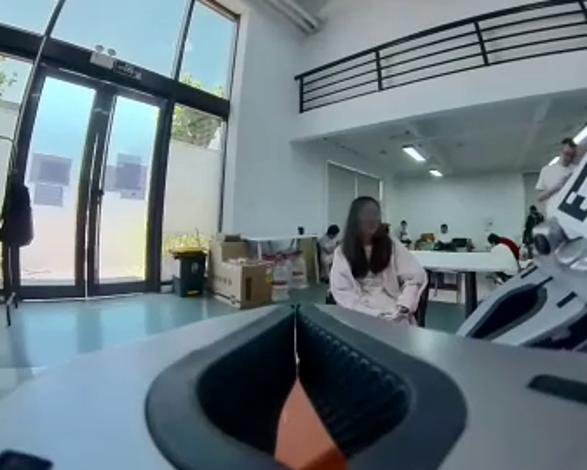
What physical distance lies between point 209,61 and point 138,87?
1.24 m

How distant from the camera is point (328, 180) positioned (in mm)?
5186

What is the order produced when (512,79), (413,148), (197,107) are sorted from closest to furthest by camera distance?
(512,79), (197,107), (413,148)

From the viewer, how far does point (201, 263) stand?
3.15m

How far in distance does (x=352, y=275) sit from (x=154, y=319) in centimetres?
193.2

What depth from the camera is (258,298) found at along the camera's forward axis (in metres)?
3.05

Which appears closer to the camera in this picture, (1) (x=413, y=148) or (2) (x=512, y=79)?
(2) (x=512, y=79)

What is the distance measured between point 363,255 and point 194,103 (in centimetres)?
296.2

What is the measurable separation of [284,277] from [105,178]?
7.960 feet

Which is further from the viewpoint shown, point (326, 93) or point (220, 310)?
point (326, 93)

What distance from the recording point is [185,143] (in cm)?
310.6

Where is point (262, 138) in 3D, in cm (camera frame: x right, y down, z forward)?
(-47.3, -142.7, 369.0)

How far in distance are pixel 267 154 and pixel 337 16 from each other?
2.78 m

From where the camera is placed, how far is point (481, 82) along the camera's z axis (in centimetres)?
231.8

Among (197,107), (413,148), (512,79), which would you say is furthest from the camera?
(413,148)

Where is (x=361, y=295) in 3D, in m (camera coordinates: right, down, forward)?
(0.334, 0.304, 1.300)

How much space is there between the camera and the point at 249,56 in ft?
10.88

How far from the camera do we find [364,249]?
1.44 m

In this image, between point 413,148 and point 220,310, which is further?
point 413,148

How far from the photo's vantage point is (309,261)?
163.02 inches

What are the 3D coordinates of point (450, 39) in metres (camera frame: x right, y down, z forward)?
(2.070, -2.444, 2.484)

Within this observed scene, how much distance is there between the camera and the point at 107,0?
6.298ft

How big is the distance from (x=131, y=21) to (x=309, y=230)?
4.16 m
